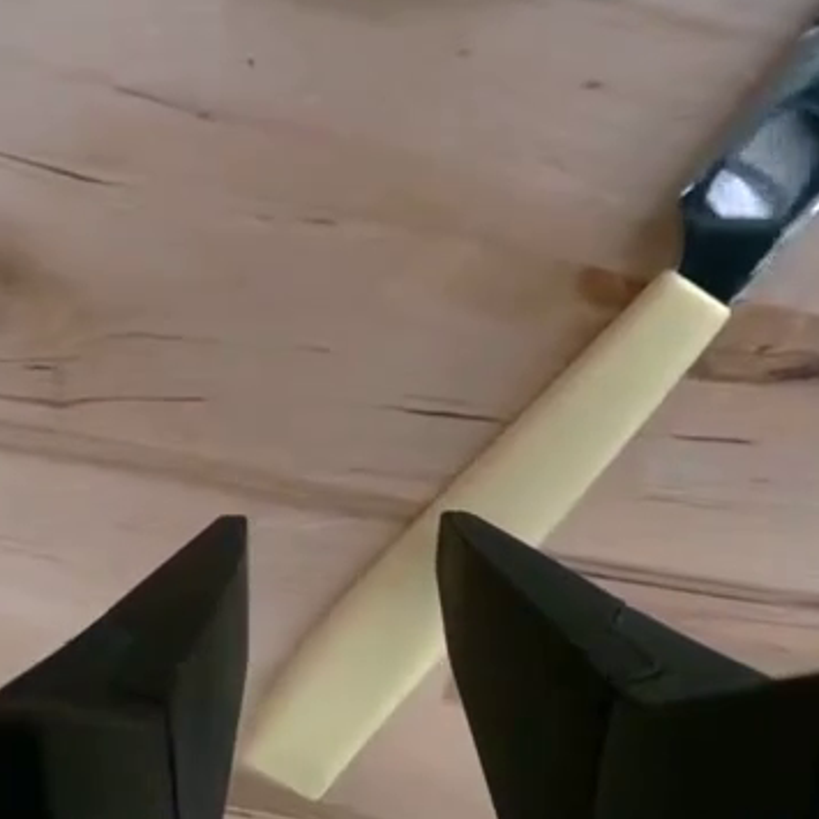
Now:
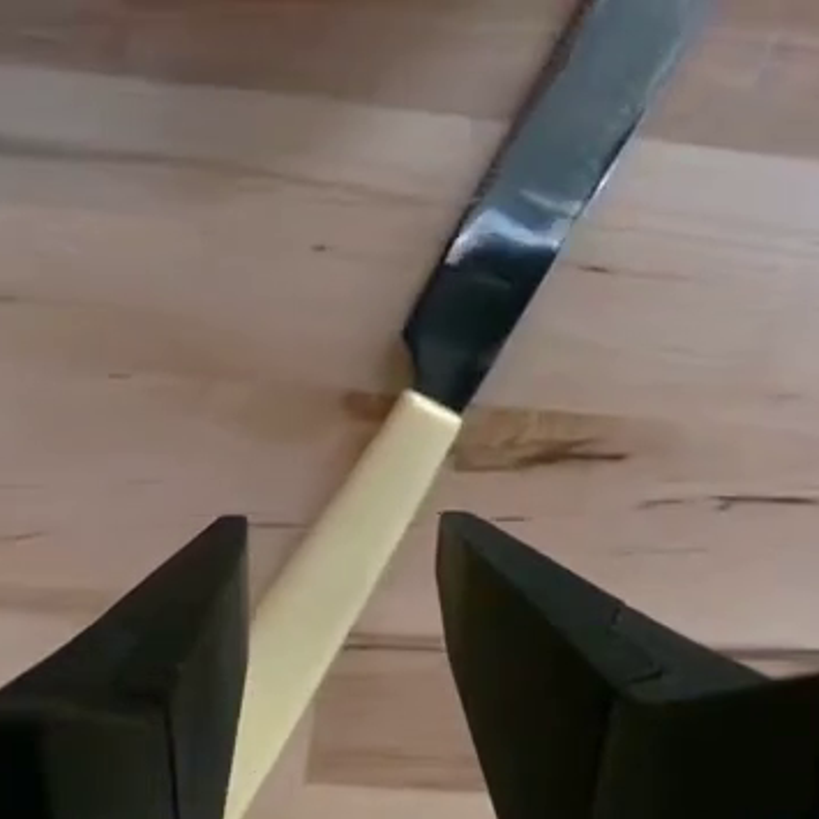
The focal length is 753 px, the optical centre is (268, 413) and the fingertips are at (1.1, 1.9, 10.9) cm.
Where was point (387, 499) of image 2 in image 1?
[614, 402]
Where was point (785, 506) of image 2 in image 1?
out of view
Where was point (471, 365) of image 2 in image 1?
[753, 247]
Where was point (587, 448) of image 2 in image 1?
out of view
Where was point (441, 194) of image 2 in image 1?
[753, 23]
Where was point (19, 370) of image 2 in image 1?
[210, 203]
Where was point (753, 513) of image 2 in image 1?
out of view
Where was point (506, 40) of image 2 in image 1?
out of view
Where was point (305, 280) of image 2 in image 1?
[565, 124]
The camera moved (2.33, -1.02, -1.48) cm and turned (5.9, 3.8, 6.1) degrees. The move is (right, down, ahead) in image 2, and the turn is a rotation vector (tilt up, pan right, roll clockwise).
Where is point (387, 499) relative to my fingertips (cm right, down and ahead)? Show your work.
In image 1: (614, 402)
Lens distortion: small
With the camera's turn undone = (614, 402) rotated by (-5.9, -3.8, -6.1) degrees = (557, 446)
Shift in x = 557 - 387 = 170 px
Pixels from centre = 557 - 268 = 289 px
Depth = (focal length * move right - pixels from centre * move ahead) / shift = (753 * 2.33 - 289 * (-1.48)) / 170 = (1754.49 - (-427.72)) / 170 = 2182.21 / 170 = 12.8 cm
Right of the camera = (x - centre x) * depth / focal length = (387 - 268) * 12.8 / 753 = 2.0 cm
Down from the camera = (y - centre y) * depth / focal length = (499 - 413) * 12.8 / 753 = 1.5 cm
From the fingertips = (right, down, depth) - fingertips = (2.0, 1.5, 12.8) - (1.1, 1.9, 10.9) = (0.9, -0.4, 1.9) cm
Between the fingers? no
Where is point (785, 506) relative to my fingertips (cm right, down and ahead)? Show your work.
In image 1: out of view, so can't triangulate
Estimated depth: about 13.6 cm
Right of the camera = (x - centre x) * depth / focal length = (785 - 268) * 13.6 / 753 = 9.3 cm
Down from the camera = (y - centre y) * depth / focal length = (506 - 413) * 13.6 / 753 = 1.7 cm
From the fingertips = (right, down, depth) - fingertips = (9.3, 1.7, 13.6) - (1.1, 1.9, 10.9) = (8.2, -0.2, 2.7) cm
Between the fingers? no
